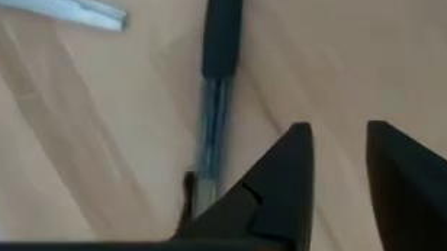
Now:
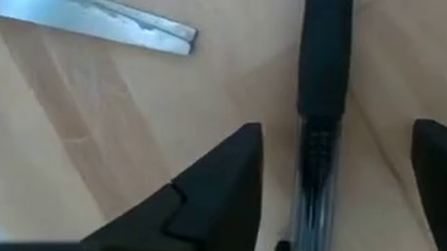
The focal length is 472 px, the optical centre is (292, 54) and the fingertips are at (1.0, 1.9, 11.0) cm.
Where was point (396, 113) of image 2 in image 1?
[273, 75]
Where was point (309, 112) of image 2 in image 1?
[210, 75]
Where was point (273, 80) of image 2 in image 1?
[183, 50]
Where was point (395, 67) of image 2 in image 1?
[272, 42]
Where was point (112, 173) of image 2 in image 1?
[56, 122]
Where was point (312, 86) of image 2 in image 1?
[213, 55]
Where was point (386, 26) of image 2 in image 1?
[267, 12]
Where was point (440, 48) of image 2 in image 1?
[303, 29]
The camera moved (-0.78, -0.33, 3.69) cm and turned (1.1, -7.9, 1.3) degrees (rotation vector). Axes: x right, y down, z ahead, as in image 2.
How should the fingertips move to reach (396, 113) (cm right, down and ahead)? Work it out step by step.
Same point in image 1: (273, 75)
Lens distortion: small
With the camera's turn undone = (273, 75) rotated by (-1.1, 7.9, -1.3) degrees = (339, 84)
Shift in x = 339 - 396 = -57 px
Pixels from centre = 339 - 292 = 47 px
Depth = (focal length * move right - pixels from centre * move ahead) / shift = (472 * (-0.78) - 47 * 3.69) / (-57) = (-368.16 - 173.43) / (-57) = -541.59 / (-57) = 9.5 cm
Right of the camera = (x - centre x) * depth / focal length = (396 - 292) * 9.5 / 472 = 2.1 cm
Down from the camera = (y - centre y) * depth / focal length = (113 - 54) * 9.5 / 472 = 1.2 cm
Offset = (right, down, depth) - fingertips = (2.1, 1.2, 9.5) - (1.0, 1.9, 11.0) = (1.1, -0.7, -1.5) cm
Between the fingers? maybe
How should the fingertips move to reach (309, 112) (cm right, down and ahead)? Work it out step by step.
Same point in image 1: (210, 75)
Lens distortion: small
With the camera's turn undone = (210, 75) rotated by (-1.1, 7.9, -1.3) degrees = (276, 85)
Shift in x = 276 - 309 = -33 px
Pixels from centre = 276 - 292 = -16 px
Depth = (focal length * move right - pixels from centre * move ahead) / shift = (472 * (-0.78) - (-16) * 3.69) / (-33) = (-368.16 - (-59.04)) / (-33) = -309.12 / (-33) = 9.4 cm
Right of the camera = (x - centre x) * depth / focal length = (309 - 292) * 9.4 / 472 = 0.3 cm
Down from the camera = (y - centre y) * depth / focal length = (112 - 54) * 9.4 / 472 = 1.2 cm
Offset = (right, down, depth) - fingertips = (0.3, 1.2, 9.4) - (1.0, 1.9, 11.0) = (-0.7, -0.7, -1.6) cm
Between the fingers? maybe
